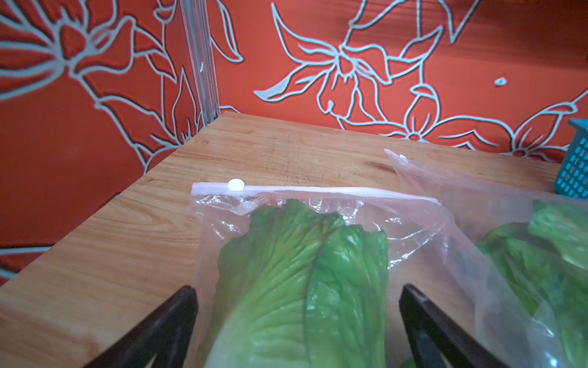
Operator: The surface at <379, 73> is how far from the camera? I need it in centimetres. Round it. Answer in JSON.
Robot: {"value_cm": 43}
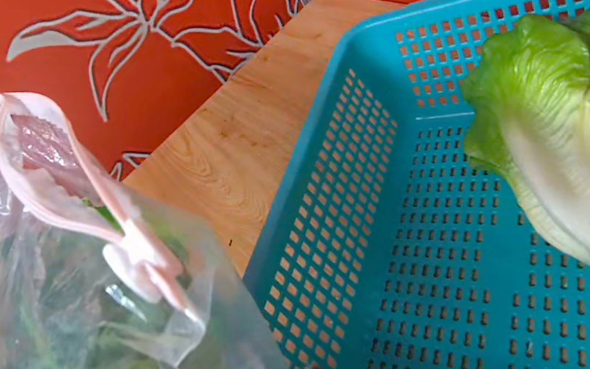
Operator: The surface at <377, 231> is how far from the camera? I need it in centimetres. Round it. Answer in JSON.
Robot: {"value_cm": 45}
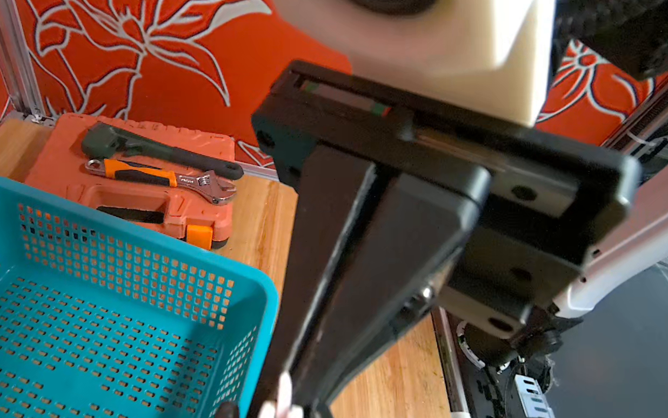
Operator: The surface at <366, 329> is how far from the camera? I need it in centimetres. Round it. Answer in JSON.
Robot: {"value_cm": 9}
